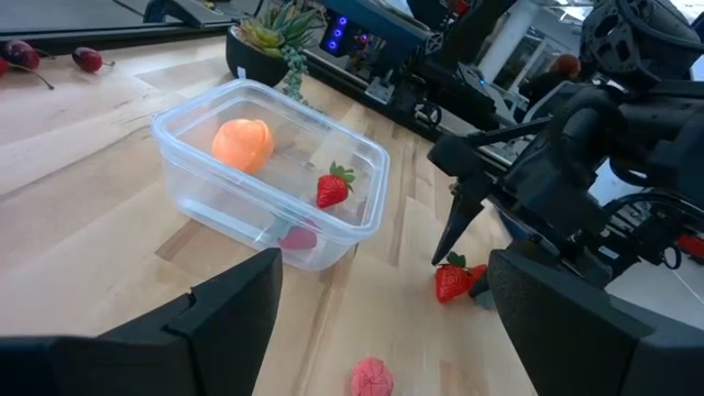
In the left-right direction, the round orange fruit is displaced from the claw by 0.11 m to the left.
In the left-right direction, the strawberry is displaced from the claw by 0.03 m to the left.
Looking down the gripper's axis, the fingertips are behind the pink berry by 0.07 m.
